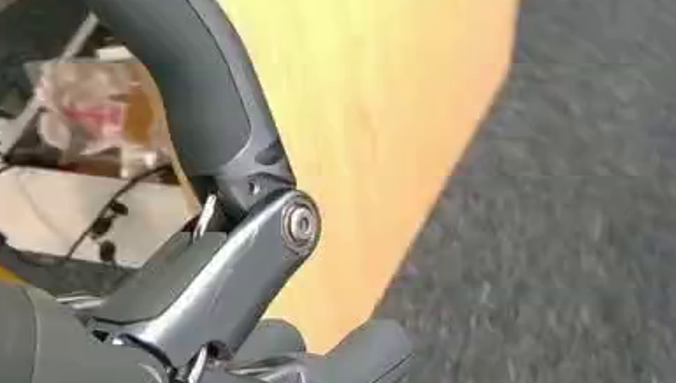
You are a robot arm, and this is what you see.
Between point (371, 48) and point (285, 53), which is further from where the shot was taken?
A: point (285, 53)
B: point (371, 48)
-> B: point (371, 48)
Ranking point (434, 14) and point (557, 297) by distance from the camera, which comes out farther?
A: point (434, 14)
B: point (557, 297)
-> B: point (557, 297)
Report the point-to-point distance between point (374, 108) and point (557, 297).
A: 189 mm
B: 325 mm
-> B: 325 mm
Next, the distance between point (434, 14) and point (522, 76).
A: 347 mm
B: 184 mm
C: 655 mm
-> A: 347 mm
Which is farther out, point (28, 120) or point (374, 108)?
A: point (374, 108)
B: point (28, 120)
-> B: point (28, 120)
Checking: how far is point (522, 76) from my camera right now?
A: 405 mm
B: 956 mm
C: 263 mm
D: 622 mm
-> B: 956 mm
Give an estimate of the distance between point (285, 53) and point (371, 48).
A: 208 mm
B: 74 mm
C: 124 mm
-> C: 124 mm
